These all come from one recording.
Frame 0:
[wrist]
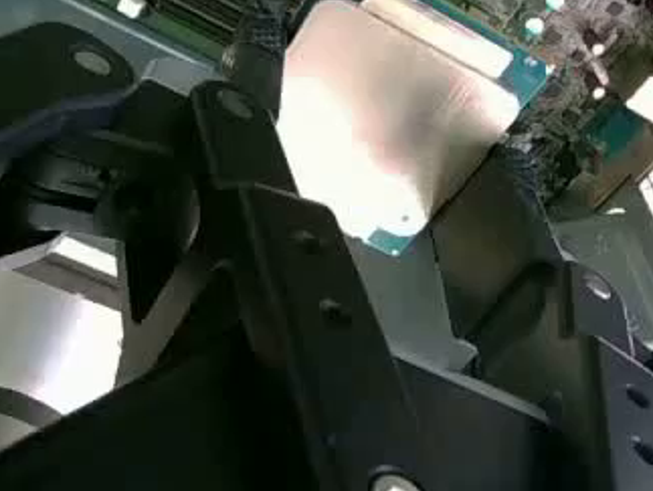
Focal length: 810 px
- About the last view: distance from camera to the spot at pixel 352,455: 65 mm.
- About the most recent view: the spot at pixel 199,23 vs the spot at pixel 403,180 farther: The spot at pixel 199,23.
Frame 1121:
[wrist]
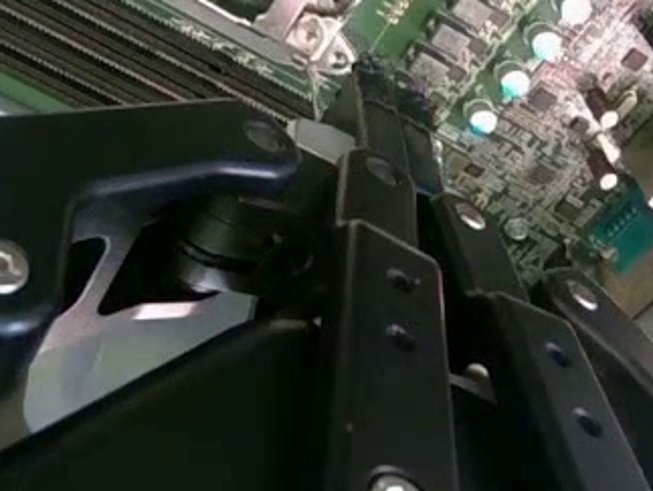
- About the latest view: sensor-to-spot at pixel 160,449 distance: 68 mm.
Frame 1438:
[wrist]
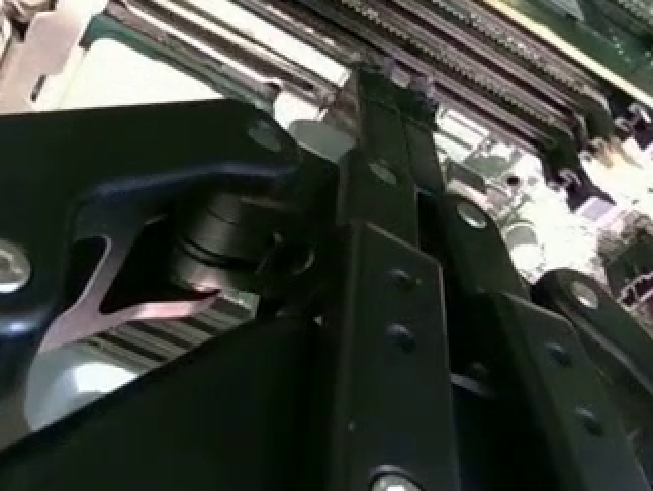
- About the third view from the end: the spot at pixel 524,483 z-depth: 82 mm.
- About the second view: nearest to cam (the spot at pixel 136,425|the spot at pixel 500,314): The spot at pixel 136,425.
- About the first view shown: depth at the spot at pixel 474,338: 134 mm.
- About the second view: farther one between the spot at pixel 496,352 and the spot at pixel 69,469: The spot at pixel 496,352.
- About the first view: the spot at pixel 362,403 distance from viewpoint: 71 mm.
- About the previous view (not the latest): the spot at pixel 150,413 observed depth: 70 mm.
